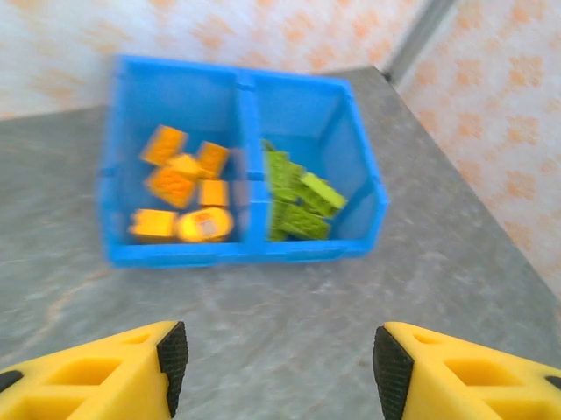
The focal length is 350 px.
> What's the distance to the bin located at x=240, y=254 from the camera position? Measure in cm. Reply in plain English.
The range from the camera to the bin located at x=240, y=254 is 38.2 cm.
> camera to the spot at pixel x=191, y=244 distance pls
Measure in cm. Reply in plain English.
The z-distance from the camera to the spot at pixel x=191, y=244 is 37.4 cm.
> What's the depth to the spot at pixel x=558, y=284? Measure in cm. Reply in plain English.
The spot at pixel x=558, y=284 has a depth from the camera of 57.6 cm.
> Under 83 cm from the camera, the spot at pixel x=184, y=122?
Yes
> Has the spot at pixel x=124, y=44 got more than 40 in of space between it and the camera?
No
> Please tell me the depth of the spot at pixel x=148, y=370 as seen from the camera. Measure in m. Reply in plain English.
The distance between the lens and the spot at pixel x=148, y=370 is 0.069 m.
